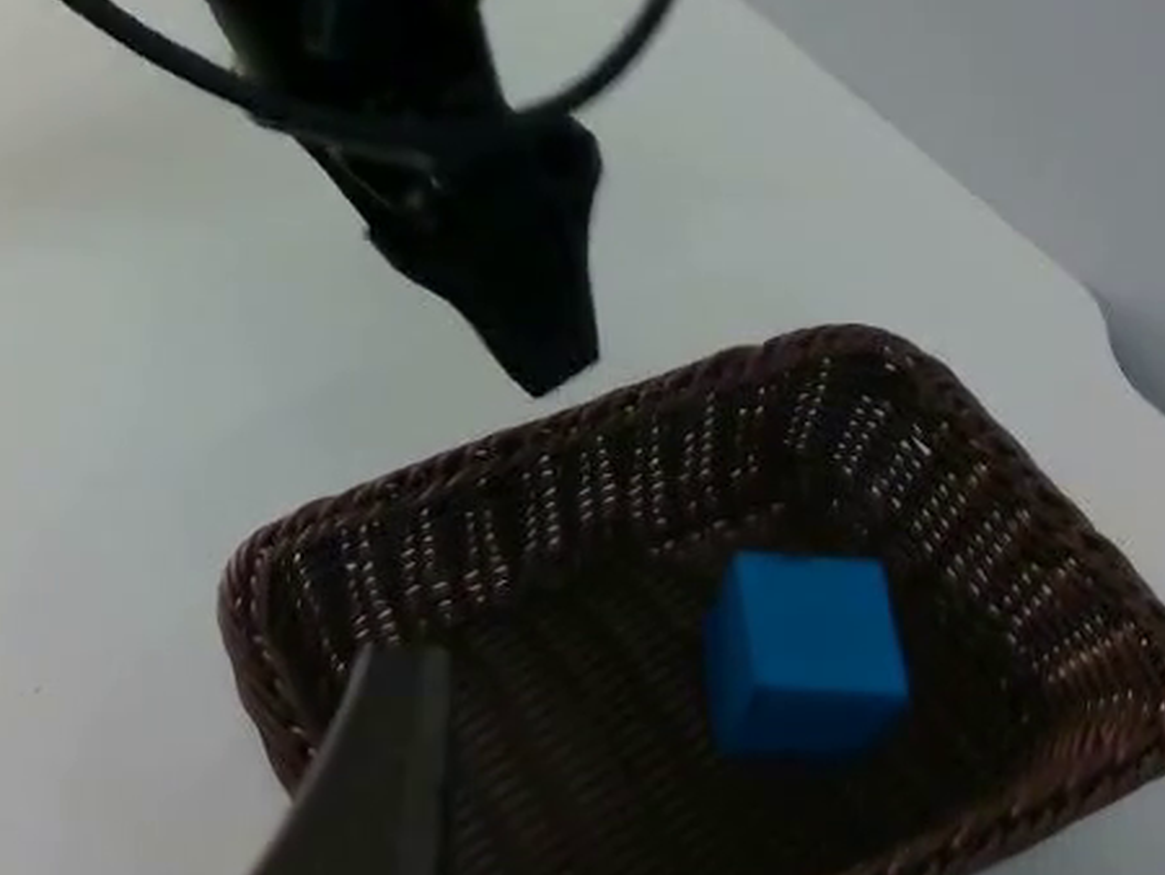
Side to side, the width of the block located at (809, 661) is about 66 millimetres.
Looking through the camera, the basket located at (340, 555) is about 529 millimetres away.
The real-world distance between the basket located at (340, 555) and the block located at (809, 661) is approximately 155 millimetres.
